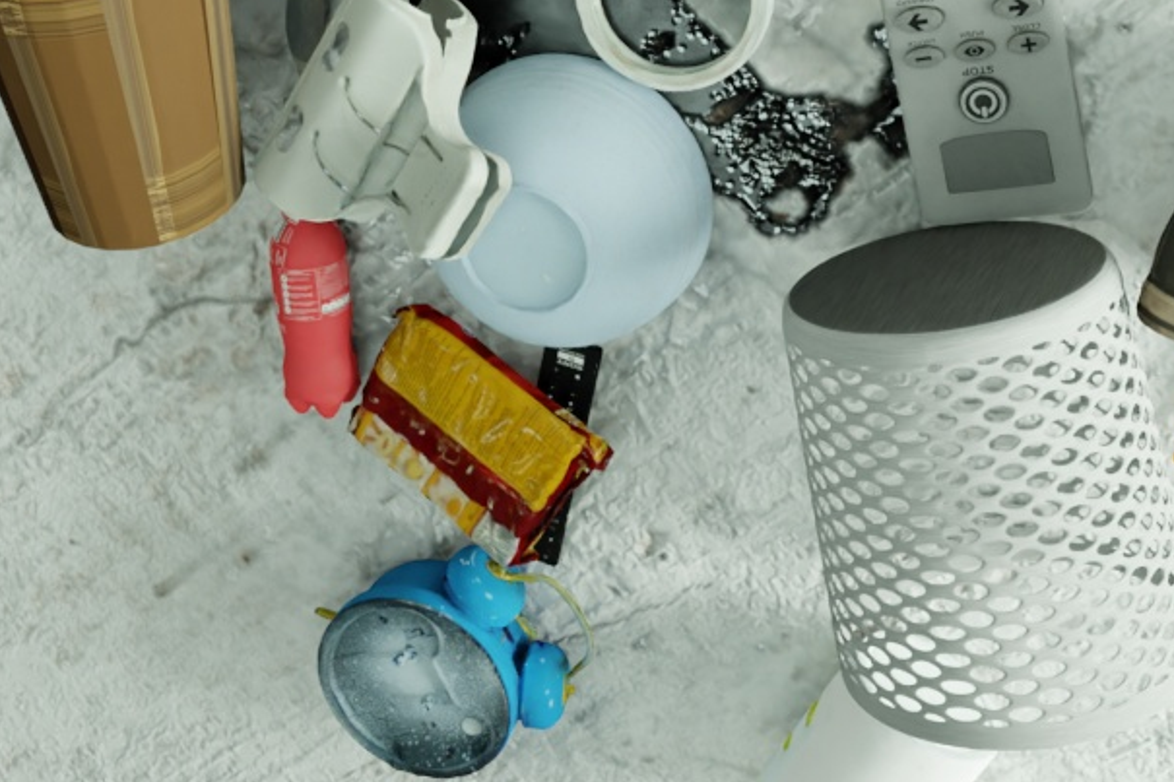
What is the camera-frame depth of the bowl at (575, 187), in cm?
86.8
